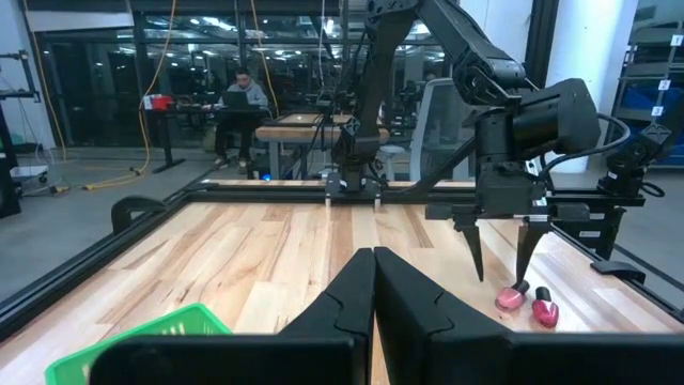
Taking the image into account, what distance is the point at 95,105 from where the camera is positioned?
4.087 metres

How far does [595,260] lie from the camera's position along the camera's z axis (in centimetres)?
52.9

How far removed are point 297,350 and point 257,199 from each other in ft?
2.485

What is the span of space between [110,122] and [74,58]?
78.2 centimetres

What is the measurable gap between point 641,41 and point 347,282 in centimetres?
513.1

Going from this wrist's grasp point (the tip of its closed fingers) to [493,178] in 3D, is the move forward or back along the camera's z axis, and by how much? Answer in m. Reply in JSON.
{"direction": "forward", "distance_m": 0.291}

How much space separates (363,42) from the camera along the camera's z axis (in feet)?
2.074

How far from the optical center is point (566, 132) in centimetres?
35.4

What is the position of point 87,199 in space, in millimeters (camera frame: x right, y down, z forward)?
(-2514, 38, 3345)

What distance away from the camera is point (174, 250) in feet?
1.777

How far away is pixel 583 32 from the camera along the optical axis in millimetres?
3025

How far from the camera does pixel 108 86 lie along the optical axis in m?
4.039

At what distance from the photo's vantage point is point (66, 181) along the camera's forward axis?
11.719 feet

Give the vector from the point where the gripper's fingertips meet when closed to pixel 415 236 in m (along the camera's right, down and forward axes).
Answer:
(0.113, 0.053, 0.492)

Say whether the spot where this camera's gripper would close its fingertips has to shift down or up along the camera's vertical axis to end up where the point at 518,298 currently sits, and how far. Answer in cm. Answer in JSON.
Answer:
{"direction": "down", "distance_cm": 10.6}

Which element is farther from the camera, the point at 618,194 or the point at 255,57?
the point at 255,57

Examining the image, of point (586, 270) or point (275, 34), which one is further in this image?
point (275, 34)

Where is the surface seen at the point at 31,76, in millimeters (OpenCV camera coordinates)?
(-3217, -1224, 3521)

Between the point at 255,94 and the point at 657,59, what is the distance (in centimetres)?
420.2

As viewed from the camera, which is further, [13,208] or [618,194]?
[13,208]

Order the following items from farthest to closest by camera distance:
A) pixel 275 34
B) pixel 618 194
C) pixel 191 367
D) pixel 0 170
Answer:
1. pixel 275 34
2. pixel 0 170
3. pixel 618 194
4. pixel 191 367

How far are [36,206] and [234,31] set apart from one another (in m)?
2.661

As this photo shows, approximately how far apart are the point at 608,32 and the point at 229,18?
12.397 ft

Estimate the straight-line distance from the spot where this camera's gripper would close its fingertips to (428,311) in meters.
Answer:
0.044

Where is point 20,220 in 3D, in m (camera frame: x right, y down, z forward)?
(-2.725, 0.213, 2.882)

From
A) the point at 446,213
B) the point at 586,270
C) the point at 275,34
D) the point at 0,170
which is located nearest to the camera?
the point at 446,213

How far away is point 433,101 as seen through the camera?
66.38 inches
